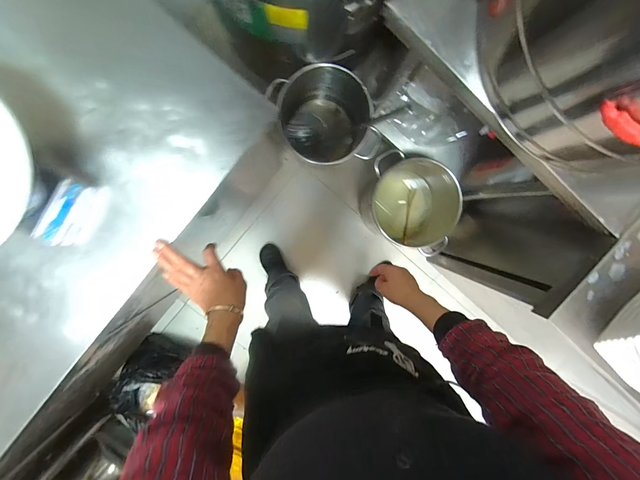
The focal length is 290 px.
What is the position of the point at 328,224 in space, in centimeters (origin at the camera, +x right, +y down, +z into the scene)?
(3.8, -7.4, 138.2)

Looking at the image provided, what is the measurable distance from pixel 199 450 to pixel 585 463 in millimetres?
333

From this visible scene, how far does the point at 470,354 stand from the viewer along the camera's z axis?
1.234 ft

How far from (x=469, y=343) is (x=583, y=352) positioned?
36.9 centimetres

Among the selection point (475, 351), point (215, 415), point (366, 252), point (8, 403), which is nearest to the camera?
point (215, 415)

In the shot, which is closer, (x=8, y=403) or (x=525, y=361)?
(x=525, y=361)

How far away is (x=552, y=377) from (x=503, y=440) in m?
0.084

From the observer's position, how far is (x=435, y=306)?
505 millimetres

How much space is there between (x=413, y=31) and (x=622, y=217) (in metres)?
0.524

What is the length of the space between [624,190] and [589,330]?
27.0 centimetres

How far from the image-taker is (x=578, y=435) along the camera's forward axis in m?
0.243

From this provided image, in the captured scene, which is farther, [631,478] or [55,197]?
[55,197]

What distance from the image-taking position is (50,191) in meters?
0.421

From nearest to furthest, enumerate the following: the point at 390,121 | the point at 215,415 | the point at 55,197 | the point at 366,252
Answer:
the point at 215,415 < the point at 55,197 < the point at 390,121 < the point at 366,252

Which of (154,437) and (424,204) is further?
(424,204)

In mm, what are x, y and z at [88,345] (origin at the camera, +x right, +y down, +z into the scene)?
(-407, 187, 511)

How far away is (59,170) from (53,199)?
47 mm

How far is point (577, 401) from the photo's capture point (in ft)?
0.906

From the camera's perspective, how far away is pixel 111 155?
45.3cm

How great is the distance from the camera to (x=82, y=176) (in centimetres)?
44.6

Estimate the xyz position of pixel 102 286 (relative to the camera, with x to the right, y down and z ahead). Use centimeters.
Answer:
(-38.4, 8.3, 51.2)

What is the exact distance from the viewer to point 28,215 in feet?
1.346

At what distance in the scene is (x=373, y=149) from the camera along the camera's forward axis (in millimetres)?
1049
